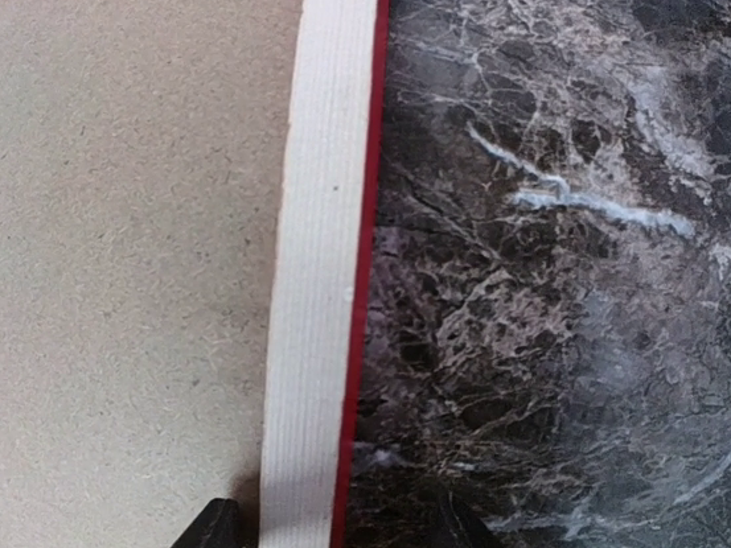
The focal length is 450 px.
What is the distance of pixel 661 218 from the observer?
0.301ft

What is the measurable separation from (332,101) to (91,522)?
0.138m

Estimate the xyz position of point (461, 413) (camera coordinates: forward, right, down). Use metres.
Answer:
(0.097, 0.022, 0.031)

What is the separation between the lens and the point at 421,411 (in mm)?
99

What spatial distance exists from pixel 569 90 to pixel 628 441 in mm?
85

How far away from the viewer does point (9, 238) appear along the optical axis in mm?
109

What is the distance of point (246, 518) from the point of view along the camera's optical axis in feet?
0.335

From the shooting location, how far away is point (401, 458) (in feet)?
0.325

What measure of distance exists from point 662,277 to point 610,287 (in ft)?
0.049

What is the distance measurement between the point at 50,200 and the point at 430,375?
4.49 inches

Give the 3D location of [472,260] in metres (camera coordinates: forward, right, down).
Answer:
(0.098, 0.023, -0.003)

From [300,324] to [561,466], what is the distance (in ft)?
0.229

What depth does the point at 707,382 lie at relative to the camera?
0.293 feet

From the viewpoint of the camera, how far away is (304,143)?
93mm

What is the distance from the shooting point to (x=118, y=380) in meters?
0.105

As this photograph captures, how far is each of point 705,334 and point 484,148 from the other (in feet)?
0.234

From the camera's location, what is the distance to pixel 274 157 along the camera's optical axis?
0.336 feet

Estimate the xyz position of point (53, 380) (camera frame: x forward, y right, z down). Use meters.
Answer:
(0.107, -0.090, 0.031)
